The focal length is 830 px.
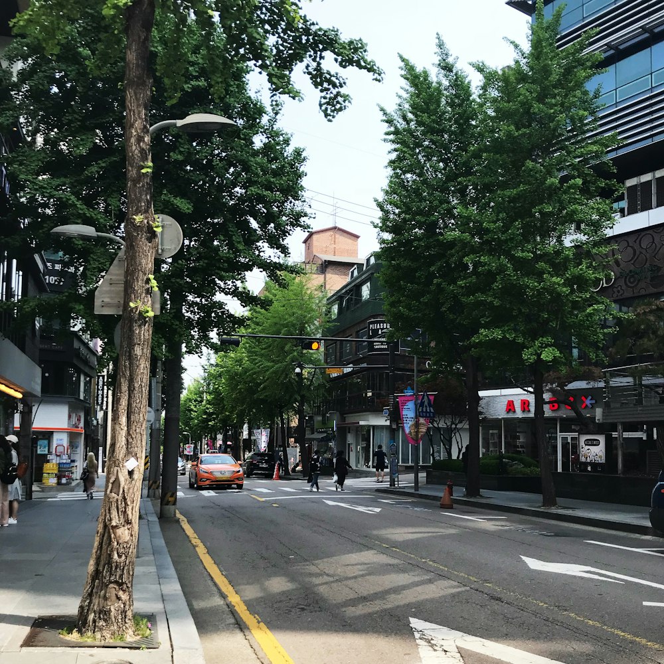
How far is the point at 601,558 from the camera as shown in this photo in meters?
13.4

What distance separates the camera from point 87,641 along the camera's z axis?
6.96 meters

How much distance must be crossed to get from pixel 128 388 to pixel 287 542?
27.9 feet

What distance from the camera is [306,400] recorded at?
179ft

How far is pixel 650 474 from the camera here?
82.9ft

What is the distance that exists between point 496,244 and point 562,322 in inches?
113

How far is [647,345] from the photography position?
22594 millimetres

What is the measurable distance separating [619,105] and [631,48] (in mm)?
2097

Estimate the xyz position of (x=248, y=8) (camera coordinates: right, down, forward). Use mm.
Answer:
(-886, -3409, 8711)

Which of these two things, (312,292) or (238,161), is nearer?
(238,161)

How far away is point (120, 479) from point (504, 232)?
17539 mm

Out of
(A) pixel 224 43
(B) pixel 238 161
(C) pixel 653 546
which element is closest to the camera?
(A) pixel 224 43

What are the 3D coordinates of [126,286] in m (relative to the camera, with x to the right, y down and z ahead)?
(-1.95, -0.43, 7.84)

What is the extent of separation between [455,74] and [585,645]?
2361cm

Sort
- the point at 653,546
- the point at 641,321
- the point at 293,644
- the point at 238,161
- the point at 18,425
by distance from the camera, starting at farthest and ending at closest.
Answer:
the point at 18,425 → the point at 641,321 → the point at 238,161 → the point at 653,546 → the point at 293,644

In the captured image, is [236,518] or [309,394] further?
[309,394]

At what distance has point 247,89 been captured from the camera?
64.7ft

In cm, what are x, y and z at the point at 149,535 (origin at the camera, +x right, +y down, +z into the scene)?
(-359, 399, 1619)

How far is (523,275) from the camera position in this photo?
22641 millimetres

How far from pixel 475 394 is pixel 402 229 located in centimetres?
627

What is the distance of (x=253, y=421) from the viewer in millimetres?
61094

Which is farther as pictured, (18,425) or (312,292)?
(312,292)

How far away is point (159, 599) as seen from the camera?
9.19m
